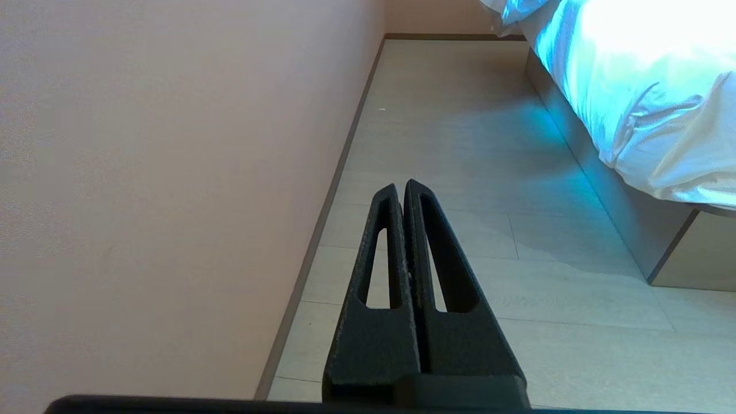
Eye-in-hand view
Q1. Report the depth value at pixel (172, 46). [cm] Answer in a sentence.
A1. Pixel (172, 46) is at a depth of 41.1 centimeters.

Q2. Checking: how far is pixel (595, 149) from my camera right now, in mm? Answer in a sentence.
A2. Along the camera's viewing axis, pixel (595, 149) is 1219 millimeters out.

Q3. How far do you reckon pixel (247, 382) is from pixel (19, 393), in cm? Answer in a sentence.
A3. The distance of pixel (247, 382) from pixel (19, 393) is about 42.6 centimeters.

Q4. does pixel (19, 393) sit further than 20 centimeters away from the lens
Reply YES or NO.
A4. YES

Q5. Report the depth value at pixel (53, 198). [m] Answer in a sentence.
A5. In camera coordinates, pixel (53, 198) has a depth of 0.279 meters.

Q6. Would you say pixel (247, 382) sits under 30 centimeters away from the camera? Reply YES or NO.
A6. NO

